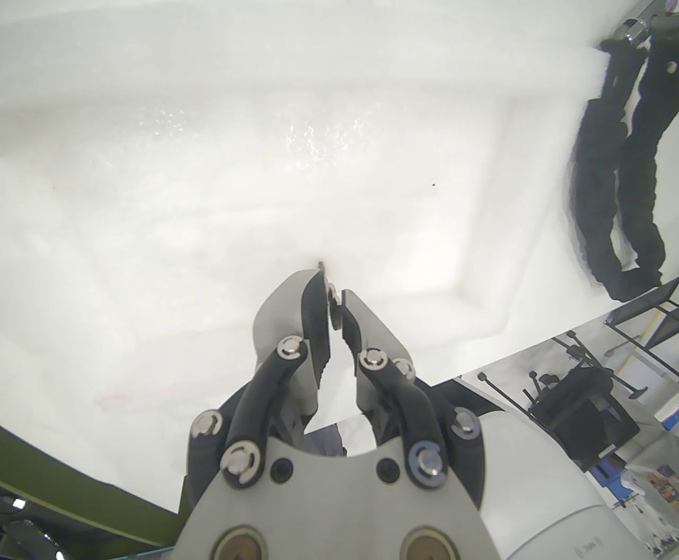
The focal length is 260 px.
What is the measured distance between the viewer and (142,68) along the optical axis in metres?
0.089

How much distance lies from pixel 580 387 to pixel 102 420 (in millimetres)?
1968

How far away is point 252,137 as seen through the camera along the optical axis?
0.356 ft

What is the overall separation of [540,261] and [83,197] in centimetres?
31.7

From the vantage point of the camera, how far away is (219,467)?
0.208 ft

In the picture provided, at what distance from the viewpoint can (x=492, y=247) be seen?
0.157 meters

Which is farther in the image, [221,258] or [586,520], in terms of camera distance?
[586,520]

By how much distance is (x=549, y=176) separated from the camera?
12.2cm

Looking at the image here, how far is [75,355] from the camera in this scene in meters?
0.147

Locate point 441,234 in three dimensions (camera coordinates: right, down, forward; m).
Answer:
(0.067, -0.036, 0.158)

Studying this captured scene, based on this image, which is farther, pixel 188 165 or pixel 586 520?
pixel 586 520

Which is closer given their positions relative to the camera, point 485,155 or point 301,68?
point 301,68

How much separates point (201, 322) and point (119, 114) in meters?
0.105

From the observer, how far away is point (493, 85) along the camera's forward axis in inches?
4.72

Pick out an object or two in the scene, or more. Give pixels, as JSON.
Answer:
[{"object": "small key", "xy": [332, 292]}]

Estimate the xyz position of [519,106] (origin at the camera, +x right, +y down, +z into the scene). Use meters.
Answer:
(0.098, -0.098, 0.126)

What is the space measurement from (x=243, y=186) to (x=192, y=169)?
22 mm

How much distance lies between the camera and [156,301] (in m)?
0.136
